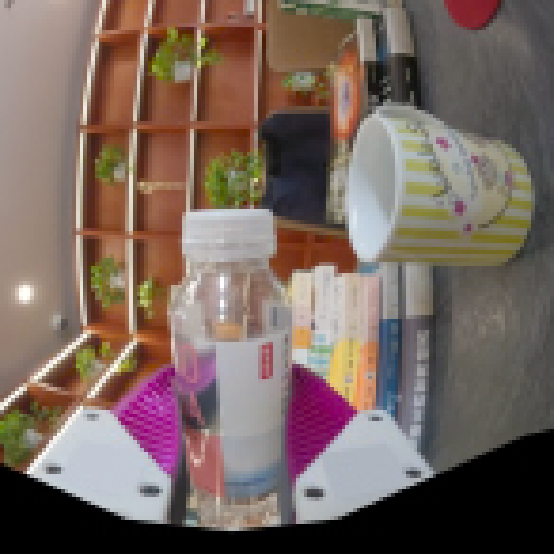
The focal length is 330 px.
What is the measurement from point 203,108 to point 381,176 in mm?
2388

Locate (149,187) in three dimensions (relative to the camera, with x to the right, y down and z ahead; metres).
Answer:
(-0.931, -0.646, 2.251)

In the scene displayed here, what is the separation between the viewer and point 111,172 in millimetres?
2090

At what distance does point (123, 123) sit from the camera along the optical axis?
2151 millimetres

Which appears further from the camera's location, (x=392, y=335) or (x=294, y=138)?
(x=294, y=138)

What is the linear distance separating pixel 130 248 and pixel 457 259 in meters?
2.434

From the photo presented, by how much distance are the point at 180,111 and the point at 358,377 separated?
241.6cm

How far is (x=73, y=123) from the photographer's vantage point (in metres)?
2.051

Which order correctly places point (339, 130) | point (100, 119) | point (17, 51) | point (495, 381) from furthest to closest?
point (100, 119) → point (17, 51) → point (339, 130) → point (495, 381)

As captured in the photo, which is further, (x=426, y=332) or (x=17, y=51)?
(x=17, y=51)

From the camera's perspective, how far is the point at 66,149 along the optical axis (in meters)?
2.033

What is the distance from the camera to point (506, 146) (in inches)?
5.74

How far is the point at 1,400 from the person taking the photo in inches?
52.42

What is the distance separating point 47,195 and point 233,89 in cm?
159.8

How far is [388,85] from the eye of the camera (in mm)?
271

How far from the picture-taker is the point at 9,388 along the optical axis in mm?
1461

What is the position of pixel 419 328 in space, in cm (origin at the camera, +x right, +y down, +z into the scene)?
(11.7, 4.5, 25.2)

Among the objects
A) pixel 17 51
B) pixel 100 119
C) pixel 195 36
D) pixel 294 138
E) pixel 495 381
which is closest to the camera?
pixel 495 381

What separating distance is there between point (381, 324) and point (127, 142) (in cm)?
248.8

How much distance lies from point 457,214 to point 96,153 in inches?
106.09

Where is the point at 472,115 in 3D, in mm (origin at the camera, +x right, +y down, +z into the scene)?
(145, -106, 185)

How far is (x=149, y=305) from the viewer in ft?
8.031

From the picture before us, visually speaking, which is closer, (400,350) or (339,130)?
(400,350)
